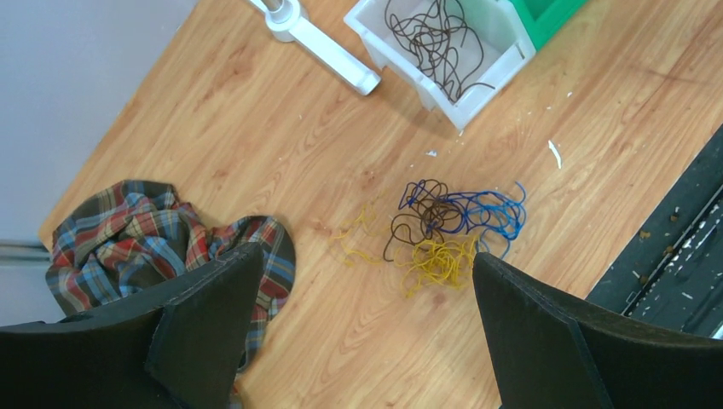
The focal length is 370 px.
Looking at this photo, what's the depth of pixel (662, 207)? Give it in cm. 37.6
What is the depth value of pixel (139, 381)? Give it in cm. 7.1
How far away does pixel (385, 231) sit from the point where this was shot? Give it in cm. 44.9
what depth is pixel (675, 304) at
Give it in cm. 35.4
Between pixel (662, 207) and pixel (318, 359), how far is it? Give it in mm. 415
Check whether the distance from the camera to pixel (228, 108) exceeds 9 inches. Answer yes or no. Yes
